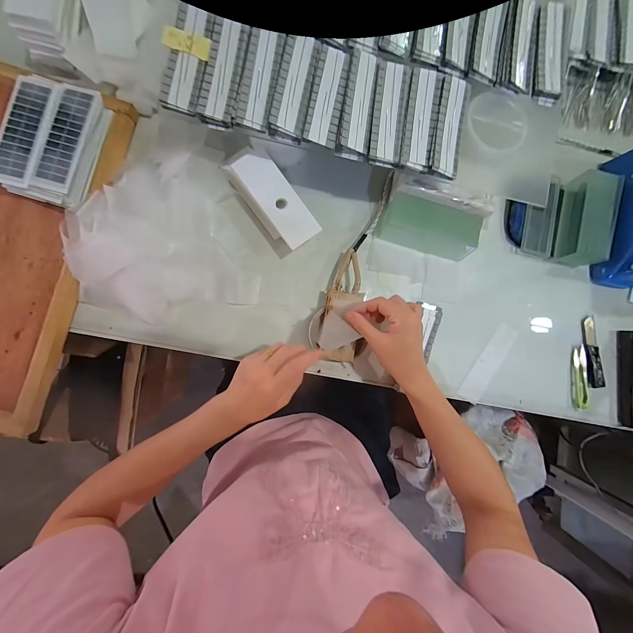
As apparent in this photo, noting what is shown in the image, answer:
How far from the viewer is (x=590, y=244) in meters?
0.433

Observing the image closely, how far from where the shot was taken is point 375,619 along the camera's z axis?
8.2cm

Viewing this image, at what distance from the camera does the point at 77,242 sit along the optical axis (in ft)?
1.167

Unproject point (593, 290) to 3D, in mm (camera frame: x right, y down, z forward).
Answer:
(481, -46, 475)

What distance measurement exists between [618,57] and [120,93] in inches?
31.91

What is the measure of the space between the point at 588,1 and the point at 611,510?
1465mm

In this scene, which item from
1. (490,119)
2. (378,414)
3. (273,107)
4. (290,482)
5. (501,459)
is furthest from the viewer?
(501,459)

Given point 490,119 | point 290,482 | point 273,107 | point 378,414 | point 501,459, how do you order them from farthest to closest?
point 501,459, point 378,414, point 490,119, point 273,107, point 290,482

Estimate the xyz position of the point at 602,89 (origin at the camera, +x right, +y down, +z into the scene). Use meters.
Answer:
(0.498, -0.396, 0.477)

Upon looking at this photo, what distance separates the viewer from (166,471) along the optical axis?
318mm

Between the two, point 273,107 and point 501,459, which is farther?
point 501,459

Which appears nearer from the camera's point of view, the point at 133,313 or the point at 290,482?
the point at 290,482

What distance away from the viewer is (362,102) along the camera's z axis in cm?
35.0

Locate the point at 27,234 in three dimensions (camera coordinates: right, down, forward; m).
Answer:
(-0.420, -0.119, 0.398)

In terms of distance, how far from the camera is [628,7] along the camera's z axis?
47.1 cm

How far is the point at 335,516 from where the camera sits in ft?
0.875

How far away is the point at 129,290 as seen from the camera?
381mm

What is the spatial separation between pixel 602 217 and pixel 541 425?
1261mm

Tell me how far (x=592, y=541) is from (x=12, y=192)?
1.987m

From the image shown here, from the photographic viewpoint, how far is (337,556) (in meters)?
0.228

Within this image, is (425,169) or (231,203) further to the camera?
(231,203)

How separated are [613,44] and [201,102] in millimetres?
691

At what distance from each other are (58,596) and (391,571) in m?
0.245
